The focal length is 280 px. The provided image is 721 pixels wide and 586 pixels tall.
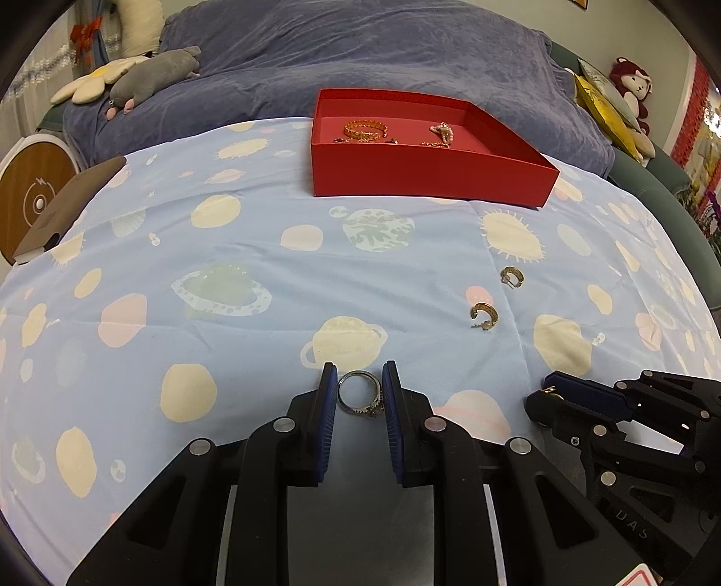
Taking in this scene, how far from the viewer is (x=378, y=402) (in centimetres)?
12.5

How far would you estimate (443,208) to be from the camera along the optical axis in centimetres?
22.0

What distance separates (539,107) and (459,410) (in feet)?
3.831

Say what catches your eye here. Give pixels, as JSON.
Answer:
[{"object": "silver ring", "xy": [360, 398]}]

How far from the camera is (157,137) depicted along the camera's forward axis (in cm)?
59.3

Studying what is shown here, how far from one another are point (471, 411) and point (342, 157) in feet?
0.629

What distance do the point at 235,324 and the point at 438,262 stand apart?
135mm

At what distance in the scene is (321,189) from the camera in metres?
0.214

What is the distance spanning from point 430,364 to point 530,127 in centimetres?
98.3

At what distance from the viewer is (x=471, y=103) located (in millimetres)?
333

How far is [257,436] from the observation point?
6.7 cm

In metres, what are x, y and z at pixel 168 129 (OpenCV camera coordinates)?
(-0.605, -0.544, 0.588)

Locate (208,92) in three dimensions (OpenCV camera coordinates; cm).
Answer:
(-46.5, -63.9, 56.8)

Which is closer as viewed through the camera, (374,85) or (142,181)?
(142,181)

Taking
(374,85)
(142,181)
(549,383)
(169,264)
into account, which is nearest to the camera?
(549,383)

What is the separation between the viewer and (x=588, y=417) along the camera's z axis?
0.283 feet

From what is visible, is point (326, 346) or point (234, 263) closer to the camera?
point (326, 346)

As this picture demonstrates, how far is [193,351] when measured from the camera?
13.2 cm
